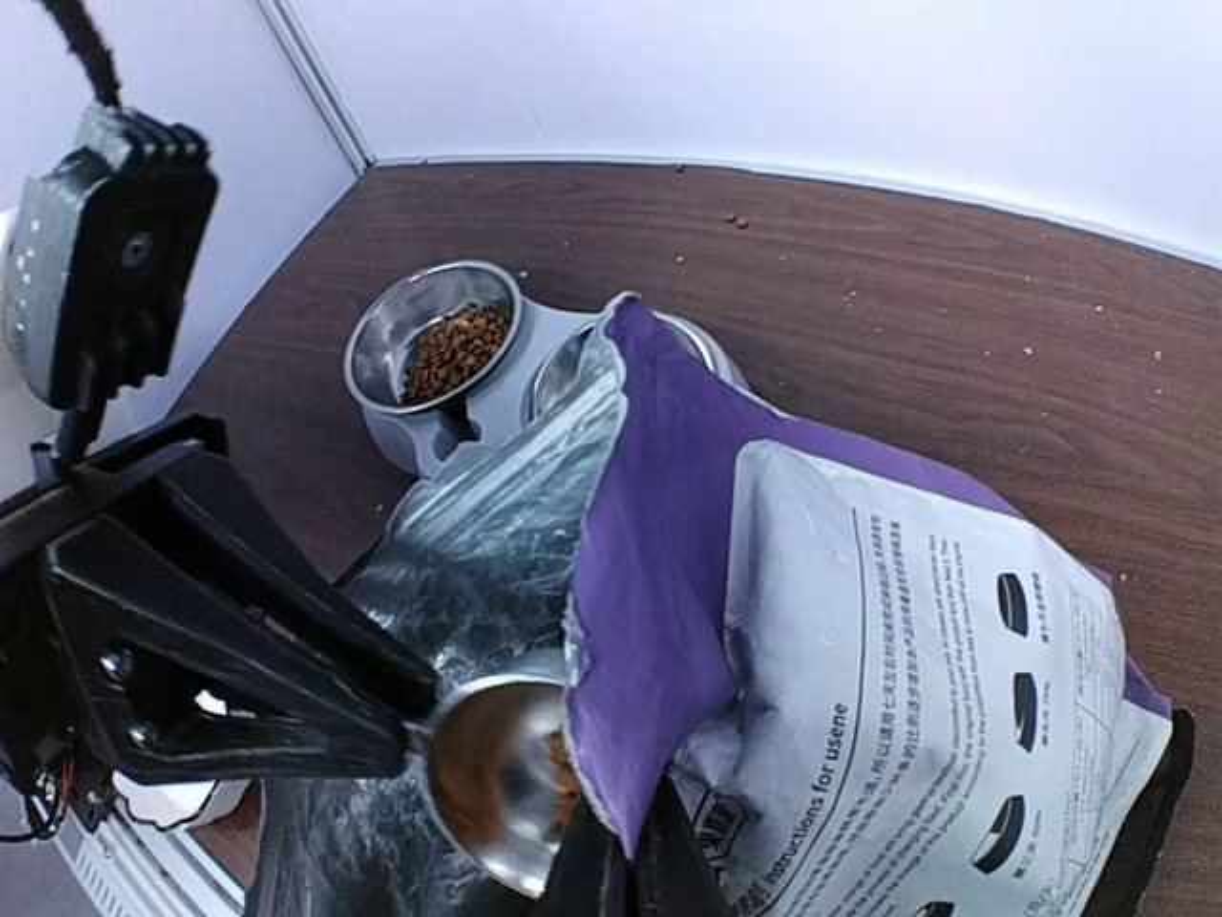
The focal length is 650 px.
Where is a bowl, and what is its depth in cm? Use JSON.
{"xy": [384, 342], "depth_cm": 47.3}
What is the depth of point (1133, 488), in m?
0.32
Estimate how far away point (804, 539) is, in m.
0.12
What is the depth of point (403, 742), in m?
0.11
